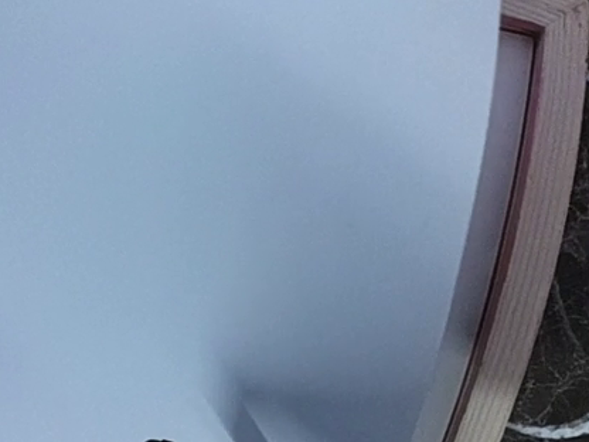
Please compute the straight-line distance between pixel (24, 390) and pixel (149, 53).
a: 128 mm
b: 34 mm
c: 66 mm
a
Tell me which of pixel (149, 53) and pixel (565, 138) is more distant from the lens.
a: pixel (149, 53)
b: pixel (565, 138)
a
Is pixel (214, 182) more distant from the camera than 200 mm?
a: No
b: Yes
a
I'd like the distance from the camera to pixel (24, 390).
a: 69 mm
b: 151 mm
b
Report the depth value at pixel (555, 429).
a: 93 mm
b: 139 mm
b
